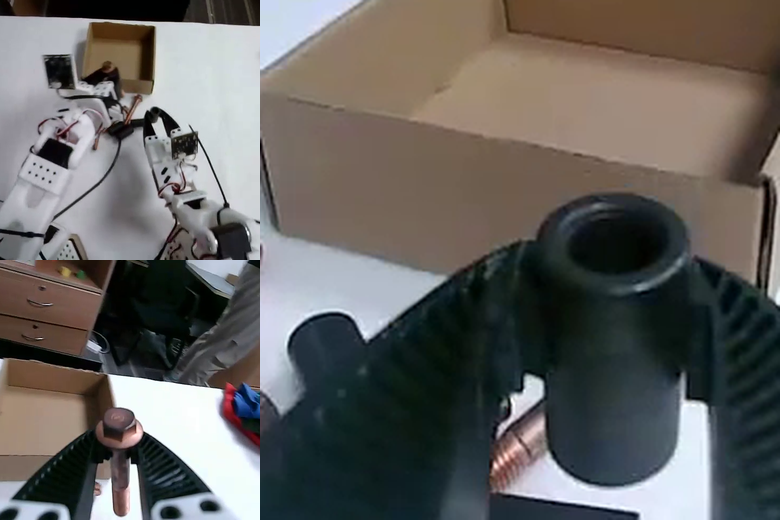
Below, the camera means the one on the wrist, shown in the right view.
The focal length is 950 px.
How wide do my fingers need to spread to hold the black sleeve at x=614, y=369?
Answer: 0.018 m
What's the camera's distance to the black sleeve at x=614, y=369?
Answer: 0.121 m
